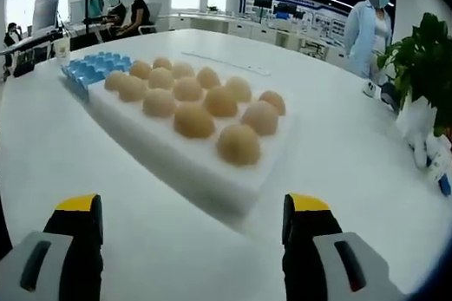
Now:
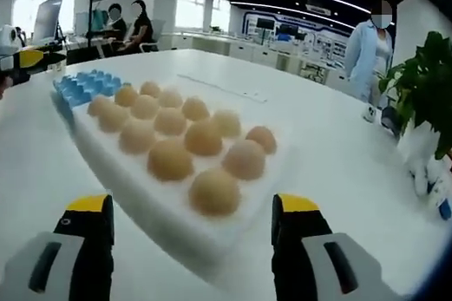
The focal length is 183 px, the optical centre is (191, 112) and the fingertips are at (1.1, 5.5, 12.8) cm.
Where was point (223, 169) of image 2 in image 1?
[244, 124]
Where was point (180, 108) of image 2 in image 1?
[194, 77]
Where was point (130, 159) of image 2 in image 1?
[155, 123]
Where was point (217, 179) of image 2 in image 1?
[242, 130]
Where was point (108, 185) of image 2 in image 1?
[132, 150]
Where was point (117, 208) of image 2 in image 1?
[145, 170]
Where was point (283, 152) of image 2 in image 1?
[290, 118]
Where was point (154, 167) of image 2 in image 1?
[181, 127]
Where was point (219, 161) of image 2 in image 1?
[237, 120]
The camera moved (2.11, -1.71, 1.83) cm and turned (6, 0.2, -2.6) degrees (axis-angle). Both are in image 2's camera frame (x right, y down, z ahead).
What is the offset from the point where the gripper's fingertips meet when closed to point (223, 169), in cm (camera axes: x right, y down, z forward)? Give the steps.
Match in image 1: (244, 124)
Lens distortion: too large to triangulate
Depth: about 17.4 cm
Right of the camera: about 3.2 cm
Down from the camera: about 5.7 cm
From the fingertips = (right, down, depth) - fingertips = (3.2, 5.7, 17.4) - (1.1, 5.5, 12.8) = (2.1, 0.2, 4.6) cm
If I closed now, would that point be between the fingertips? no
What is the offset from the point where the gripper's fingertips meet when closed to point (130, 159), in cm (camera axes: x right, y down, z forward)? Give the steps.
Match in image 1: (155, 123)
Lens distortion: too large to triangulate
Depth: about 17.2 cm
Right of the camera: about -6.1 cm
Down from the camera: about 4.6 cm
From the fingertips = (right, down, depth) - fingertips = (-6.1, 4.6, 17.2) - (1.1, 5.5, 12.8) = (-7.2, -0.9, 4.4) cm
If I closed now, would that point be between the fingertips? no
